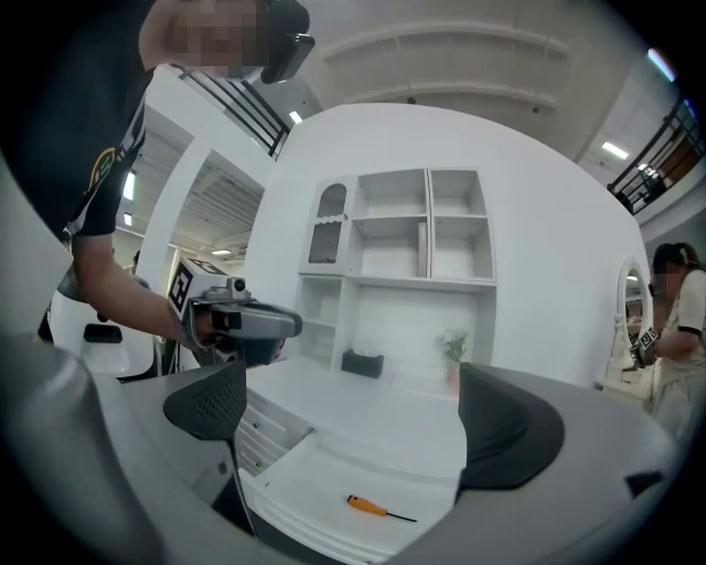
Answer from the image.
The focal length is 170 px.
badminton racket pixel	can't see any badminton racket
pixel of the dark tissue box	<361, 362>
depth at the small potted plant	27.0 inches
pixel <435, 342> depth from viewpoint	32.5 inches
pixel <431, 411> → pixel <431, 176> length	44.4 inches
